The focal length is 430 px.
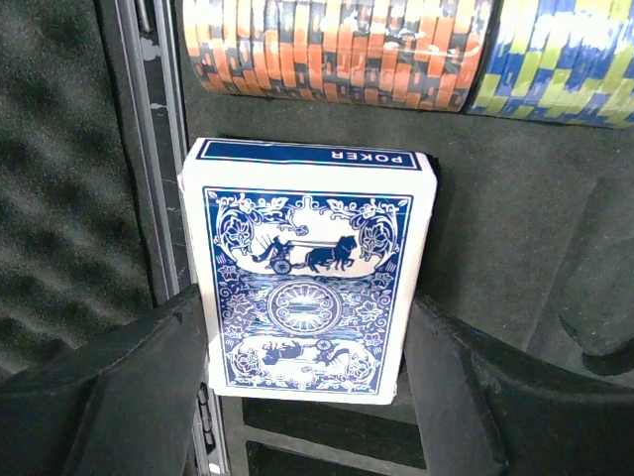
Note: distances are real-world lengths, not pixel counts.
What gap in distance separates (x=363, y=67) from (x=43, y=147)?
0.339 feet

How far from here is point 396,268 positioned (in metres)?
0.12

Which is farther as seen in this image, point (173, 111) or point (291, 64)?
point (173, 111)

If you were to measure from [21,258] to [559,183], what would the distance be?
0.17 metres

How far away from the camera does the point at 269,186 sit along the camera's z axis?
108 millimetres

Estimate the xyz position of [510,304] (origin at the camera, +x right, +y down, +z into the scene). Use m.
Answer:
(0.062, 0.021, 0.137)

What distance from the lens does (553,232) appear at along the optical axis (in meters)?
0.12

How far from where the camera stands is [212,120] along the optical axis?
12.9 centimetres

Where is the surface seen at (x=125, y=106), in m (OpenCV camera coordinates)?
(-0.061, -0.041, 0.134)

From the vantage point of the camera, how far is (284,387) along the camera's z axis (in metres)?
0.15

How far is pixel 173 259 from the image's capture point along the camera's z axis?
158 millimetres

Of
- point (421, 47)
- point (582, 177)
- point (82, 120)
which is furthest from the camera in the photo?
point (82, 120)

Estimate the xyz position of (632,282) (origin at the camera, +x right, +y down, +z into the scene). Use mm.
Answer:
(109, 15, 148)

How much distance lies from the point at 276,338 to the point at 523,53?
0.10 metres

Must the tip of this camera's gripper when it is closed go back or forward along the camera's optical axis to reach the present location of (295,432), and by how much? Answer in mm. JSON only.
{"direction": "forward", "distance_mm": 53}

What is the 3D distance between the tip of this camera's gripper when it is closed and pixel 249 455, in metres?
0.12

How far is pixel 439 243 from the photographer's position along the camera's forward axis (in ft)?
0.43

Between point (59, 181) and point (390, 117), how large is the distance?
0.356 feet

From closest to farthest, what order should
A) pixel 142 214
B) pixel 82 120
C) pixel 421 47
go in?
pixel 421 47 → pixel 82 120 → pixel 142 214

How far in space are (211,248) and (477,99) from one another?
0.08 m

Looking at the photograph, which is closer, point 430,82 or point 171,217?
point 430,82

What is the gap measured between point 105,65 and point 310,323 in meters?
0.10

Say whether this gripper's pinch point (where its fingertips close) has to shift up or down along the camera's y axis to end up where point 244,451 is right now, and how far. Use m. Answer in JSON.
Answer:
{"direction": "down", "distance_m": 0.089}

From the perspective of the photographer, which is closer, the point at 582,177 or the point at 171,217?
the point at 582,177

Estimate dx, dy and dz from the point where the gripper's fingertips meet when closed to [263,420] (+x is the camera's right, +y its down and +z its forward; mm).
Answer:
(-22, 69, 55)

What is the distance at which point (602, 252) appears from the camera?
0.14m

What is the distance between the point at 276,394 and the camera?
149 mm
